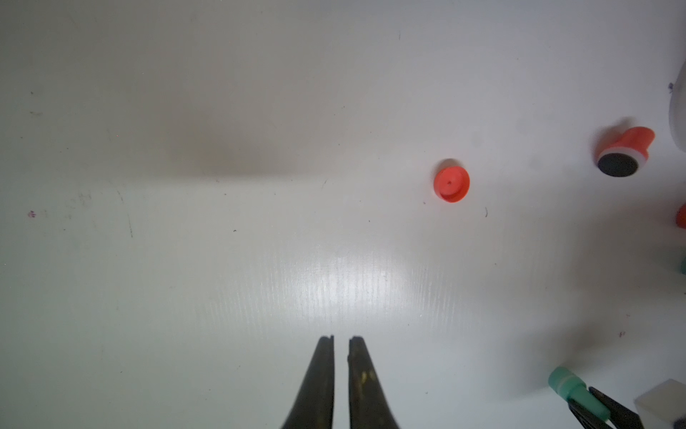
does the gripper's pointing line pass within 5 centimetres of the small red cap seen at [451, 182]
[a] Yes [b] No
[b]
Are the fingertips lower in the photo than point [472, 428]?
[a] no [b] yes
[a]
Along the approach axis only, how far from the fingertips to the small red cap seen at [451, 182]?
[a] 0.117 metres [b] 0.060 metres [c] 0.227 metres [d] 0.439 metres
[a]
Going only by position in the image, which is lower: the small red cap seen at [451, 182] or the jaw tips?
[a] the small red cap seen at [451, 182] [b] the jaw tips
[b]
